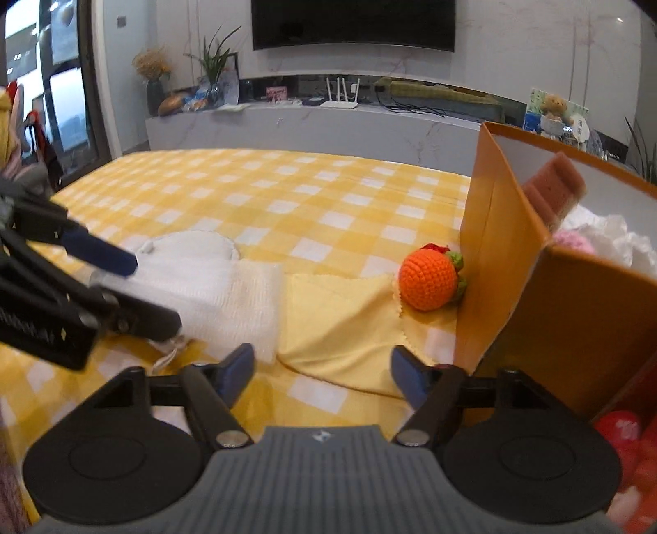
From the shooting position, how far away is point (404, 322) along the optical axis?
0.203 meters

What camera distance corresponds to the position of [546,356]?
0.093 metres

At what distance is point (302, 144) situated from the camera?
167.7 cm

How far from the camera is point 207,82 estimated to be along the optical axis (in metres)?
1.817

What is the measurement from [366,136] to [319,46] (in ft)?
2.247

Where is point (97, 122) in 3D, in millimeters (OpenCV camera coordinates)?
(-1921, -1305, 1813)

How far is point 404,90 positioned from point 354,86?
0.287m

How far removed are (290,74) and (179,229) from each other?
1842 millimetres

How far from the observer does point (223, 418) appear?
0.064 meters

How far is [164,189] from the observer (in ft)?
1.290

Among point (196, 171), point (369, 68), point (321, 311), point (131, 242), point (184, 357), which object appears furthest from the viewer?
point (369, 68)

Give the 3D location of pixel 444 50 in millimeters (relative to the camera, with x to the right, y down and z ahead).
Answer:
(612, -1159, 1176)

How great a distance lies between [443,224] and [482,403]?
10.08 inches

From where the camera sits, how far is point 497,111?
1.341 meters

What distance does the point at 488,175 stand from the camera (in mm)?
174

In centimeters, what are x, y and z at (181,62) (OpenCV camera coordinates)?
(-114.4, -171.2, 181.6)

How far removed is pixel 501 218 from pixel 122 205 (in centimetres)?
45.6

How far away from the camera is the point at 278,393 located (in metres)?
0.165

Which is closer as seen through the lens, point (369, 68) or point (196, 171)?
point (196, 171)

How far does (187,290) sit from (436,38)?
5.507ft

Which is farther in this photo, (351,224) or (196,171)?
(196,171)

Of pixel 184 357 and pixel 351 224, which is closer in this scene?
pixel 184 357

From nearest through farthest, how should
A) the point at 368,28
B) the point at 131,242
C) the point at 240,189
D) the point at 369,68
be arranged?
the point at 131,242 → the point at 240,189 → the point at 368,28 → the point at 369,68
